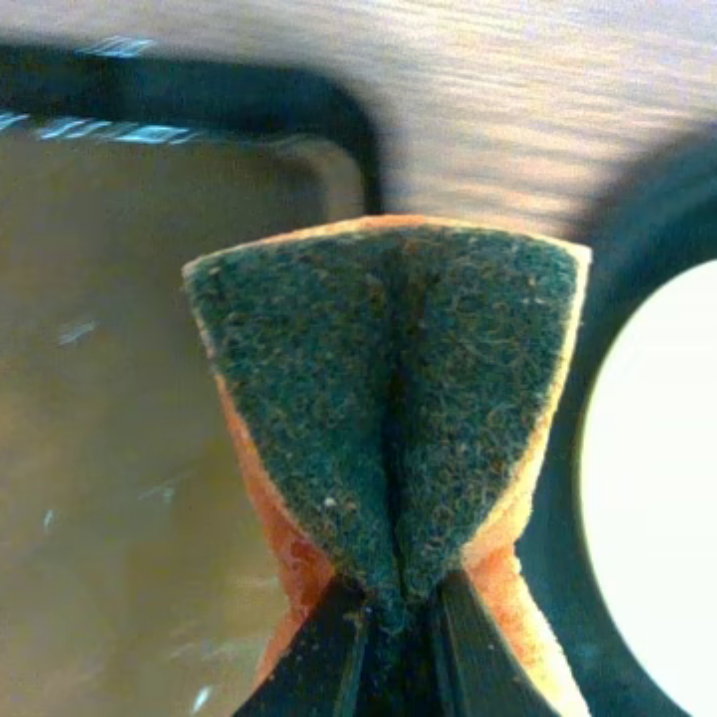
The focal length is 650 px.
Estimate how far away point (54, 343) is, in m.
0.20
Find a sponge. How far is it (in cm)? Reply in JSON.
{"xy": [389, 321], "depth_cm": 9.1}
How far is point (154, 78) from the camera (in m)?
0.20
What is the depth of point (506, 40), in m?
0.27
